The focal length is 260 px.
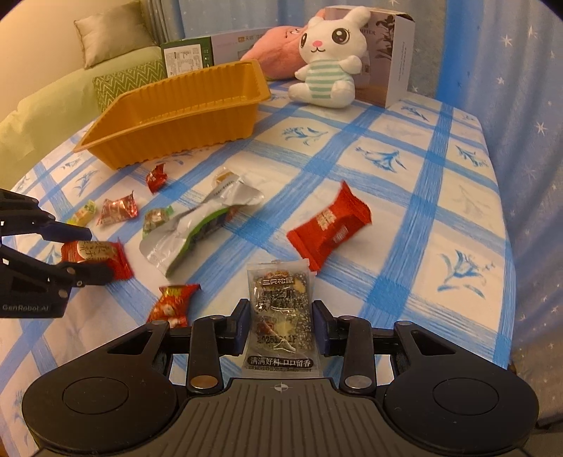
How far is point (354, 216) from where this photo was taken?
0.189 m

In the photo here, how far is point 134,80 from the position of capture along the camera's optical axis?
0.976 metres

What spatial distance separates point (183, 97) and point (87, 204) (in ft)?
0.873

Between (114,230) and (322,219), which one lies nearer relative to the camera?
(322,219)

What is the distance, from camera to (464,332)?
0.153 meters

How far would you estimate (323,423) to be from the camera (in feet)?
0.144

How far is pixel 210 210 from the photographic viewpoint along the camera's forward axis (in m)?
0.216

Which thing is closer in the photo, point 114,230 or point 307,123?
point 114,230

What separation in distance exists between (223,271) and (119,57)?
154.6 centimetres

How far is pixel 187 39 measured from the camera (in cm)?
44.8

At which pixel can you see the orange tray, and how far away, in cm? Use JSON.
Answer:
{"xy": [175, 129], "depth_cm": 28.3}

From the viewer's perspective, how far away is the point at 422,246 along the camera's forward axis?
0.206 meters

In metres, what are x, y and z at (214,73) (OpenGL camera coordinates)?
(-0.118, 0.299, -0.385)

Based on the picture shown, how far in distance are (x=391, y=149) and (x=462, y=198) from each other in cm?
11.2

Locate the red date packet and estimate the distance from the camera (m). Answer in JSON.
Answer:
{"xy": [94, 253], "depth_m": 0.186}

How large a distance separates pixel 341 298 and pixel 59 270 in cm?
20.4

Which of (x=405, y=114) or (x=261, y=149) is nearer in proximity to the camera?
(x=261, y=149)

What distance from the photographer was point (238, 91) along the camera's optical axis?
0.411 meters

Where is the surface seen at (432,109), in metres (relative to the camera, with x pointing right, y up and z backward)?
(0.309, 0.274, -0.422)
